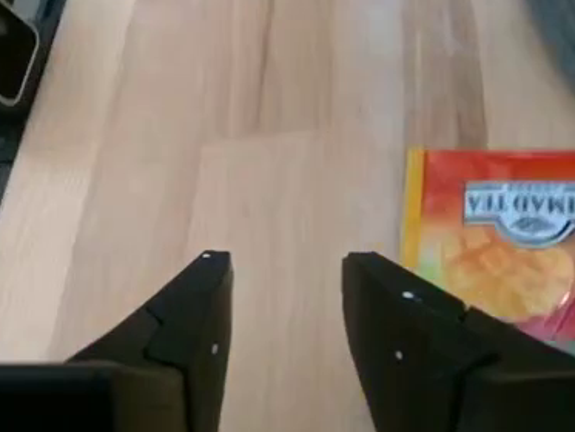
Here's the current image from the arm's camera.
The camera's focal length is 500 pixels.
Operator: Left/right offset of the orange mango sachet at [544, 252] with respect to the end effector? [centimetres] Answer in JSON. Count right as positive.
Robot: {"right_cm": 7}
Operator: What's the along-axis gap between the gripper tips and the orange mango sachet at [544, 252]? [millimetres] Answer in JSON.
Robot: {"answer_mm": 16}
